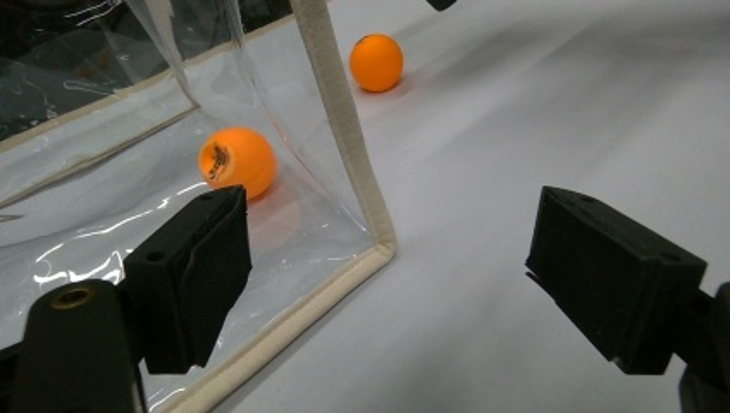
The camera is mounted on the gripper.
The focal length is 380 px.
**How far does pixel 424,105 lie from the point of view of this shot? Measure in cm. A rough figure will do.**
Maybe 26 centimetres.

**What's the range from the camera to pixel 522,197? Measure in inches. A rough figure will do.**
The depth is 7 inches.

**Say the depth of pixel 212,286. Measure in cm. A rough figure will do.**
Close to 8 centimetres.

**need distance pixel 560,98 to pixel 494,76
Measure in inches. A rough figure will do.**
Estimated: 2 inches.

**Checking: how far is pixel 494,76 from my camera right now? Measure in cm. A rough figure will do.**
Its depth is about 27 centimetres.

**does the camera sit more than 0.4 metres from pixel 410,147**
no

